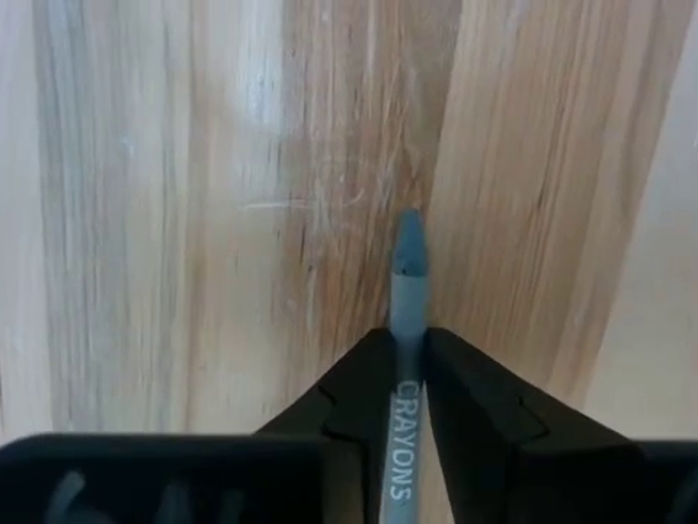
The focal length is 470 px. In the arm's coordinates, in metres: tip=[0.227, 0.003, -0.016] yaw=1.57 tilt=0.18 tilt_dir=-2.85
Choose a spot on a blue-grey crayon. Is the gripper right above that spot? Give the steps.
Blue-grey crayon: pixel (407, 275)
Where the gripper would land: (411, 349)
Gap right in the picture ~ -0.001 m
Gap up in the picture ~ 0.019 m
Picture right, in the arm's axes = (cos(yaw), sin(yaw)) = (cos(1.57), sin(1.57)) = (0.001, 1.000)
Picture up, in the arm's axes = (-sin(yaw), cos(yaw)) = (-1.000, 0.001)
Move = gap right * picture right + gap up * picture up = -0.001 * (0.001, 1.000) + 0.019 * (-1.000, 0.001) = (-0.019, -0.001) m
Goal = tip + move = (0.227, 0.003) + (-0.019, -0.001) = (0.208, 0.002) m
Distance to move = sqrt((-0.019)**2 + (-0.001)**2) = 0.019 m
Lined up (within 0.02 m)? 0.019 < 0.02, so yes
